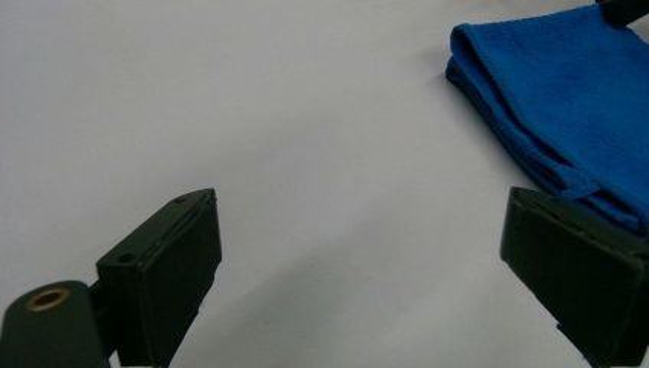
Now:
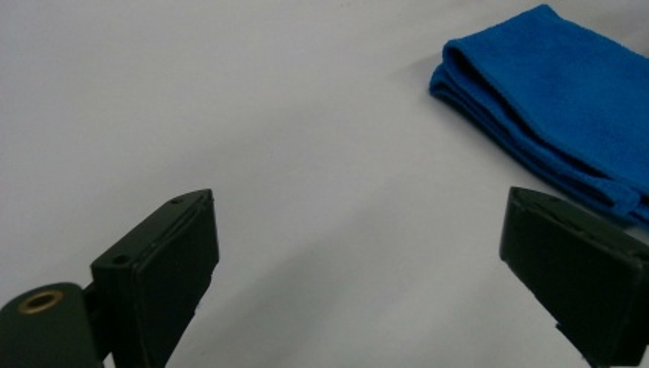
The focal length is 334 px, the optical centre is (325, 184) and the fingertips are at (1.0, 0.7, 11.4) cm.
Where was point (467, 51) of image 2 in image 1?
[474, 36]
